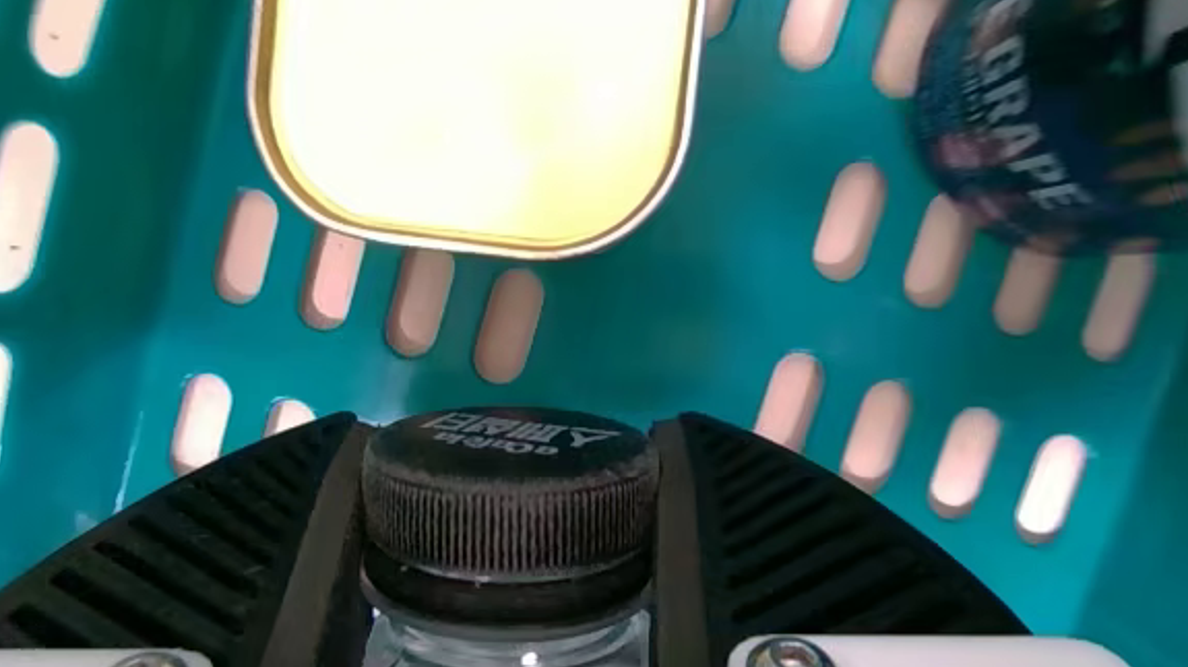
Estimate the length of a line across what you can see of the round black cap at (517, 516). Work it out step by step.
Actual span ≈ 3.7 cm
Edges: (365, 512), (652, 520)
Span in pixels = sqrt((652 - 365)^2 + (520 - 512)^2) = 287 px
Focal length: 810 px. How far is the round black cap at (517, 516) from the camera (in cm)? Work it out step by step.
Depth = focal length * actual span / span in pixels = 810 * 3.7 / 287 = 10.4 cm
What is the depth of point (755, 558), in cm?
9.1
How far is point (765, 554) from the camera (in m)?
0.092
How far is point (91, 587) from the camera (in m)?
0.084
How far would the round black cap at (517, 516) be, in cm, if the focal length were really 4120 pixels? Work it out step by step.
Depth = focal length * actual span / span in pixels = 4120 * 3.7 / 287 = 53.1 cm
